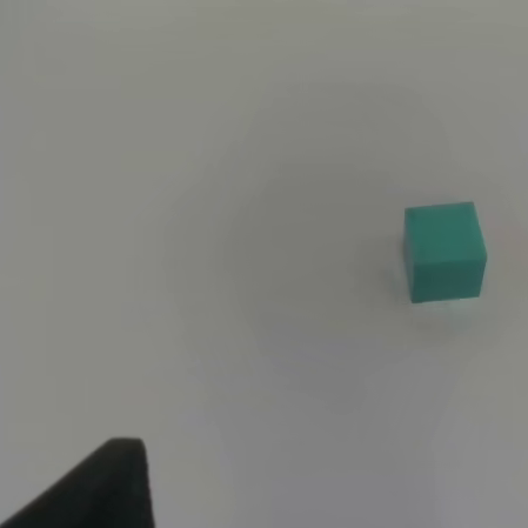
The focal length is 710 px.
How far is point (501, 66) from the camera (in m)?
0.53
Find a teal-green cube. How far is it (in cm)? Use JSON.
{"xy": [445, 244], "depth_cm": 38.4}
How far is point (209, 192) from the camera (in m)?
0.46
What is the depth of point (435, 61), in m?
0.54
